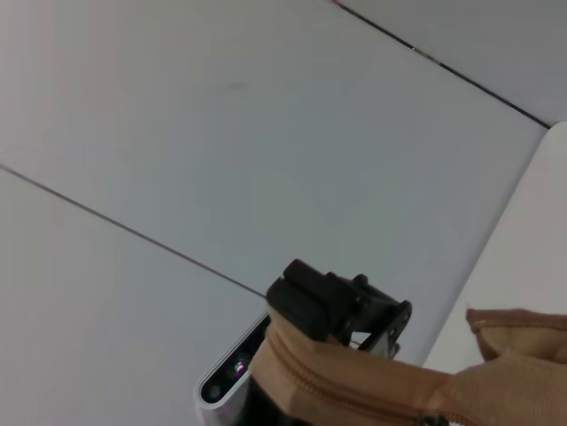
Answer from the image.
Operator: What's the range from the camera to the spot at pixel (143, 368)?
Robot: approx. 752 mm
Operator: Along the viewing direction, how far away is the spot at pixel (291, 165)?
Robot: approx. 766 mm
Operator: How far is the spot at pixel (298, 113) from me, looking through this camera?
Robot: approx. 765 mm
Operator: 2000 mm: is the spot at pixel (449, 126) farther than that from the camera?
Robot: no
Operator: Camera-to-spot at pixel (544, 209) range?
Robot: approx. 694 mm
